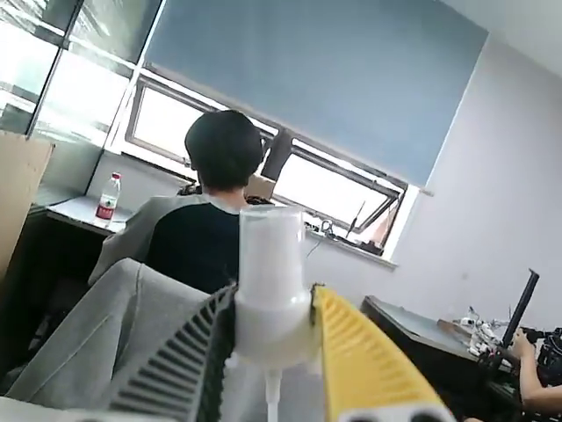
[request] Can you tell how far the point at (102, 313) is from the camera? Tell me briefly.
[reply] About 0.57 m.
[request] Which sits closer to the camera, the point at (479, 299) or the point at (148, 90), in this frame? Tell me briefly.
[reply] Should be the point at (148, 90).
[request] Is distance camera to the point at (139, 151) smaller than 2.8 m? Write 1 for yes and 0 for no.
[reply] 1
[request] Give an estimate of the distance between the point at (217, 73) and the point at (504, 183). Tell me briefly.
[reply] Somewhere around 1.97 m.
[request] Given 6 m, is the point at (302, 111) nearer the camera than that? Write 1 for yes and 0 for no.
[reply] 1
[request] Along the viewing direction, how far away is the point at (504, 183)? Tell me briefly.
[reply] 2.63 m or so.
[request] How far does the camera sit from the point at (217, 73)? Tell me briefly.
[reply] Roughly 2.15 m.
